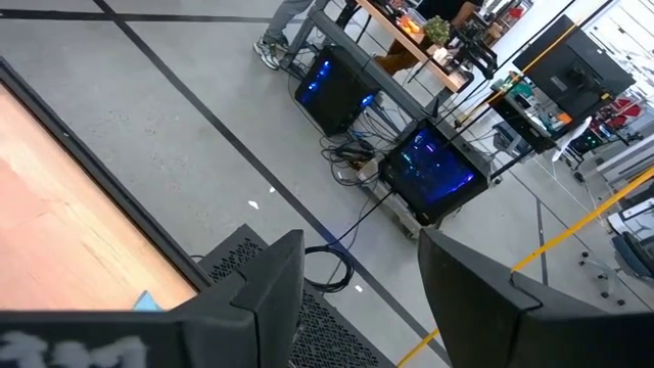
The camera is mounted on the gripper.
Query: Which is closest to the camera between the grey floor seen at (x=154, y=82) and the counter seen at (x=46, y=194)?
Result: the counter
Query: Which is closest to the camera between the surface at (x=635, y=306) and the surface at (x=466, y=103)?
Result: the surface at (x=466, y=103)
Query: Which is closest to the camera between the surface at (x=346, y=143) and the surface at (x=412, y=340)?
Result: the surface at (x=412, y=340)
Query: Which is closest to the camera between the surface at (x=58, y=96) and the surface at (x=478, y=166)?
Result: the surface at (x=58, y=96)
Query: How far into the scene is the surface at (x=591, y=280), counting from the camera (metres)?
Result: 3.74 meters
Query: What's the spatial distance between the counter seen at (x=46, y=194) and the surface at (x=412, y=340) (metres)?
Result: 1.85 meters
